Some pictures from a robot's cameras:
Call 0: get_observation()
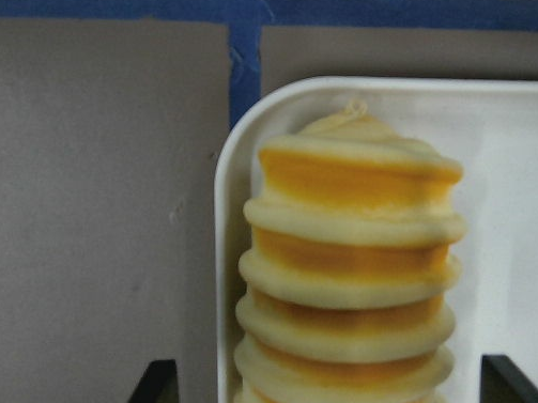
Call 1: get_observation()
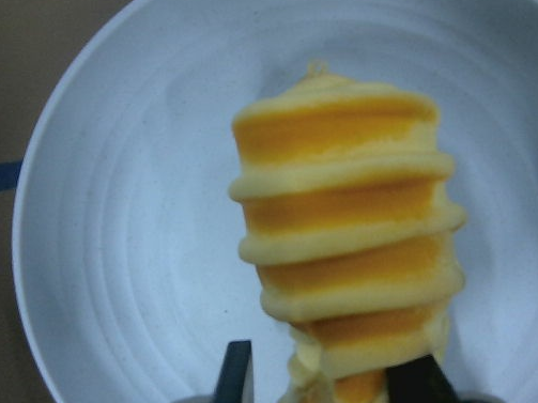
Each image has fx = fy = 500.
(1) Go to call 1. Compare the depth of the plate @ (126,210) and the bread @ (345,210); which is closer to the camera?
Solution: The bread is the nearer one.
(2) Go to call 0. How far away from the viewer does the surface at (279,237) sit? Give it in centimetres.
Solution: About 13.4 cm.
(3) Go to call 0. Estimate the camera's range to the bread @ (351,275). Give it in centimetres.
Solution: Somewhere near 12.9 cm.
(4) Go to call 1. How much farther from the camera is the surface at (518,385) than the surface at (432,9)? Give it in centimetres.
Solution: Around 3.4 cm deeper.
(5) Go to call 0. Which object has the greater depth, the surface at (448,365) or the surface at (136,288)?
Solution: It would be the surface at (136,288).
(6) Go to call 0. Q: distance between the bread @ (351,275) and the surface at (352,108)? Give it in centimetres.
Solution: ~5.1 cm
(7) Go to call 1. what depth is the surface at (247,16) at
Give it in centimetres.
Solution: Somewhere near 14.8 cm.
